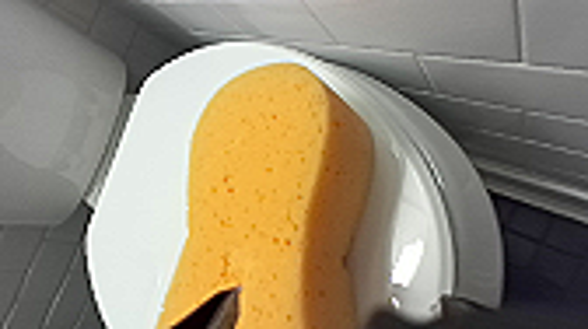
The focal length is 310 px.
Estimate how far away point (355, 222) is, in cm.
19.4
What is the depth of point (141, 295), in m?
0.37
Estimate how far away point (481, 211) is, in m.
0.21
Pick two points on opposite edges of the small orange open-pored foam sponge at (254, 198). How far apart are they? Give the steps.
Real size ≈ 11.4 cm
Endpoints: (190, 192), (361, 209)
Apparent size = sqrt((361 - 190)^2 + (209 - 192)^2) = 172 px
